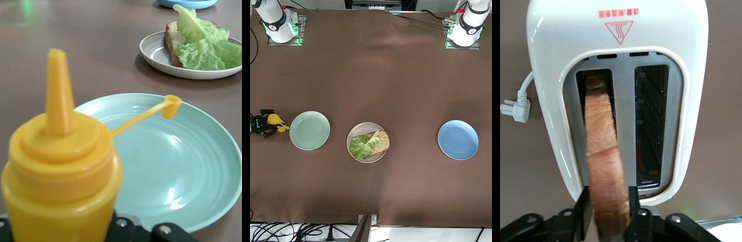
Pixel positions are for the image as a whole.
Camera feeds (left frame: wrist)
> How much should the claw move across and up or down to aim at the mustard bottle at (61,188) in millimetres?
2 left; 41 up
